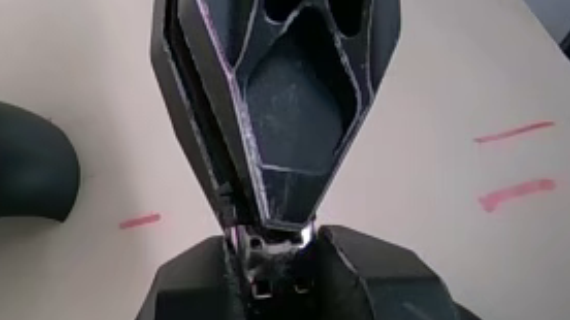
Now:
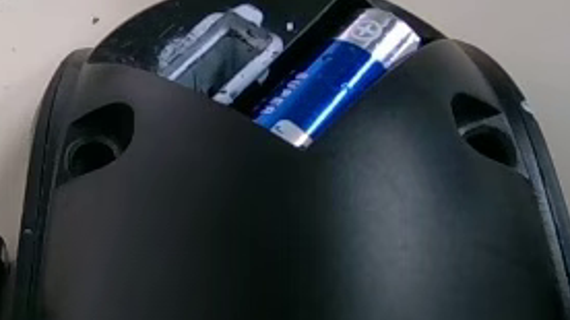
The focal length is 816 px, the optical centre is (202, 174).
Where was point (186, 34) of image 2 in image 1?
out of view
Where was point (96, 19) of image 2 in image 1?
out of view
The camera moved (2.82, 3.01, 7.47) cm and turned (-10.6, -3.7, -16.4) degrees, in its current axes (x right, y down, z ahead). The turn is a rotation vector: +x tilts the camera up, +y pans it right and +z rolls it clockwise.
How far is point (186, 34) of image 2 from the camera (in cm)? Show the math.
Match in image 1: out of view, so can't triangulate
Depth by eye ≈ 10.3 cm
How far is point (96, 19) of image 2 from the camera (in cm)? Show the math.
Match in image 1: out of view, so can't triangulate
Depth by eye ≈ 13.3 cm
